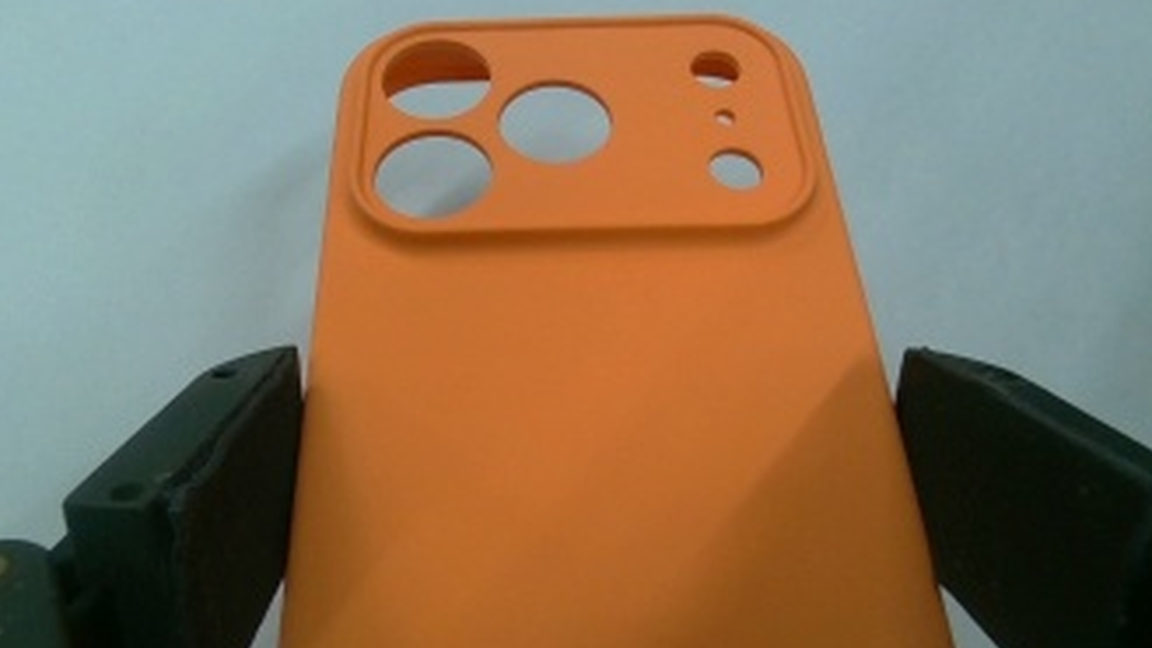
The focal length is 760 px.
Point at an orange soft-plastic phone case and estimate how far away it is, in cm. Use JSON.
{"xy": [614, 604], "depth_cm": 7.7}
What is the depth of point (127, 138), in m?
0.163
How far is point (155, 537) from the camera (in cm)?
6.0
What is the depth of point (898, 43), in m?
0.194
